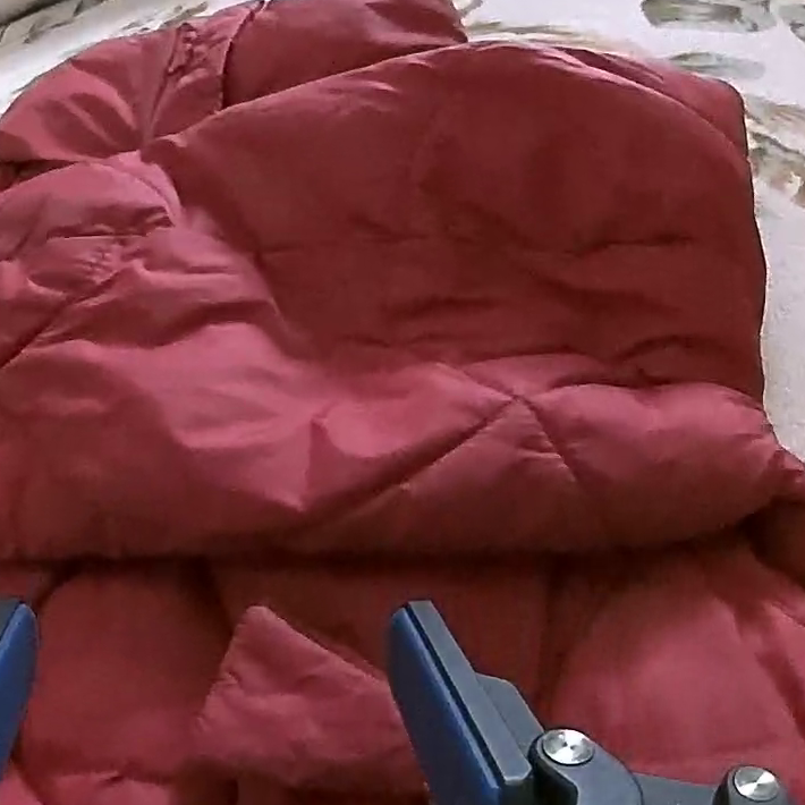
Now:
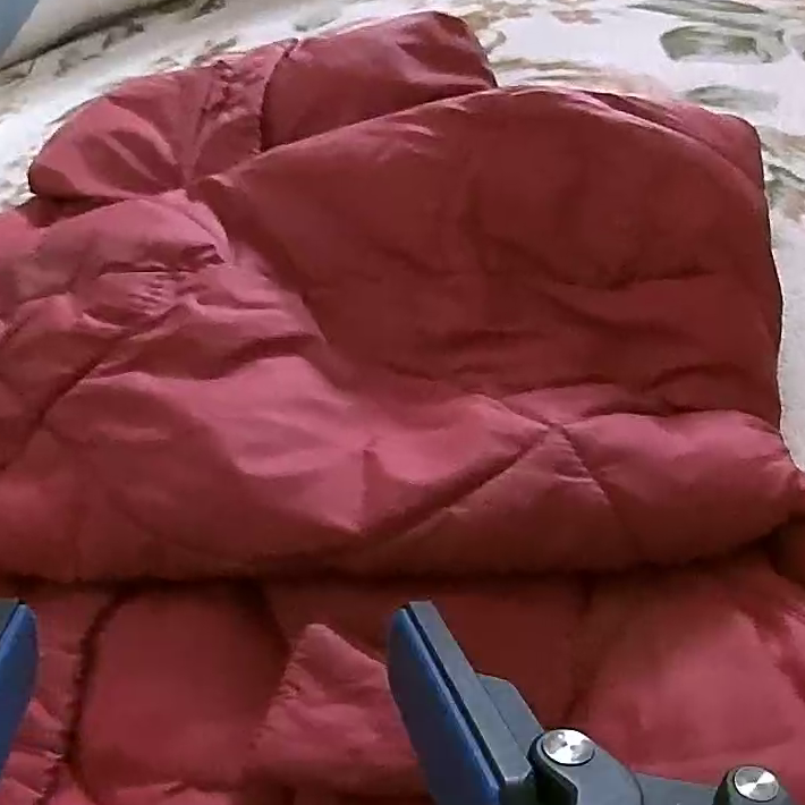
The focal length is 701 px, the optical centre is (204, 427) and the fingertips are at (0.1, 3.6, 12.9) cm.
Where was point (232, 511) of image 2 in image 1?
[175, 487]
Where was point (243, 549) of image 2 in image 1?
[185, 527]
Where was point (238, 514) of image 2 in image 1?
[180, 489]
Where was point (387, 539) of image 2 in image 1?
[335, 517]
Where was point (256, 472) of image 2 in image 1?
[199, 445]
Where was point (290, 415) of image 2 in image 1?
[237, 385]
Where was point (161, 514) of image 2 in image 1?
[102, 489]
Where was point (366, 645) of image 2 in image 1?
[317, 632]
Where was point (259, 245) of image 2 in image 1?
[212, 208]
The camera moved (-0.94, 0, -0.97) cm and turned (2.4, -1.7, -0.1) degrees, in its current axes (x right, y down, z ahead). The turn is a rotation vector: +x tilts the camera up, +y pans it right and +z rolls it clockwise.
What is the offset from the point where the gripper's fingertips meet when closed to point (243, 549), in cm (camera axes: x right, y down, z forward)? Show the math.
Same point in image 1: (185, 527)
Lens distortion: small
Corrected for the turn = (185, 527) rotated by (-2.4, 1.7, 0.1) degrees = (206, 557)
Disparity in x = 206 - 243 = -37 px
Pixels from centre = 206 - 204 = 2 px
Depth = (focal length * move right - pixels from centre * move ahead) / disparity = (701 * (-0.94) - 2 * (-0.97)) / (-37) = (-658.94 - (-1.94)) / (-37) = -657 / (-37) = 17.8 cm
Right of the camera = (x - centre x) * depth / focal length = (243 - 204) * 17.8 / 701 = 1.0 cm
Down from the camera = (y - centre y) * depth / focal length = (549 - 427) * 17.8 / 701 = 3.1 cm
From the fingertips = (right, down, depth) - fingertips = (1.0, 3.1, 17.8) - (0.1, 3.6, 12.9) = (0.9, -0.5, 4.9) cm
Is that point where the fingertips would close? no
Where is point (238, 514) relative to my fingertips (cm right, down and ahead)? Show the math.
Same point in image 1: (180, 489)
Lens distortion: small
Corrected for the turn = (180, 489) rotated by (-2.4, 1.7, 0.1) degrees = (201, 519)
Disparity in x = 201 - 238 = -37 px
Pixels from centre = 201 - 204 = -3 px
Depth = (focal length * move right - pixels from centre * move ahead) / disparity = (701 * (-0.94) - (-3) * (-0.97)) / (-37) = (-658.94 - 2.91) / (-37) = -661.85 / (-37) = 17.9 cm
Right of the camera = (x - centre x) * depth / focal length = (238 - 204) * 17.9 / 701 = 0.9 cm
Down from the camera = (y - centre y) * depth / focal length = (514 - 427) * 17.9 / 701 = 2.2 cm
From the fingertips = (right, down, depth) - fingertips = (0.9, 2.2, 17.9) - (0.1, 3.6, 12.9) = (0.8, -1.4, 5.0) cm
Is that point where the fingertips would close? no
